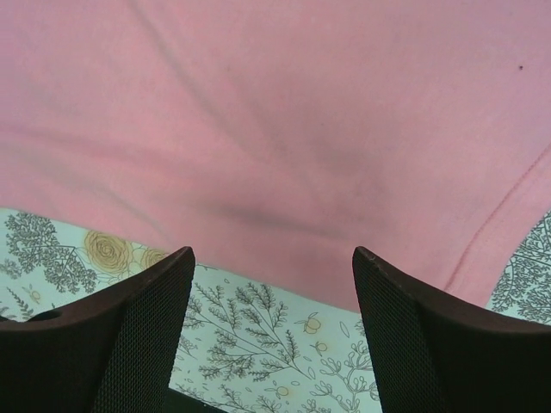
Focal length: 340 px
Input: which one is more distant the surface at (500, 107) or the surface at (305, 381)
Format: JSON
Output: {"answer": "surface at (305, 381)"}
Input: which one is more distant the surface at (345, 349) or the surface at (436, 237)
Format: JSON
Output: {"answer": "surface at (345, 349)"}
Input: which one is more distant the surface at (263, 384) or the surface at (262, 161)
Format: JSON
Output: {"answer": "surface at (263, 384)"}
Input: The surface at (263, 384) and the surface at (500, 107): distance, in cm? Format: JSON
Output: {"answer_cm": 24.7}
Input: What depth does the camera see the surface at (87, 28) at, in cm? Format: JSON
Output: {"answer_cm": 20.4}
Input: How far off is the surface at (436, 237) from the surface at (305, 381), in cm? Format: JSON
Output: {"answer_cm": 14.7}
